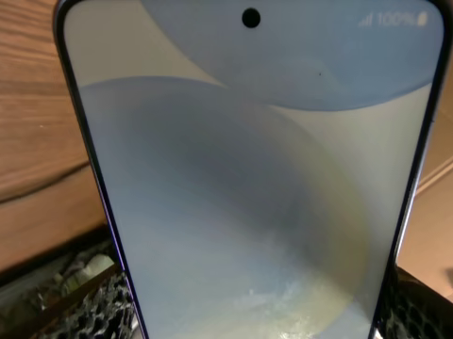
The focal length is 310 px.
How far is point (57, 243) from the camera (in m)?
0.43
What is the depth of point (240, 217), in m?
0.07
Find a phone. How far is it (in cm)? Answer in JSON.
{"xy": [255, 103], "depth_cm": 6.2}
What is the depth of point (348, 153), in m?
0.07
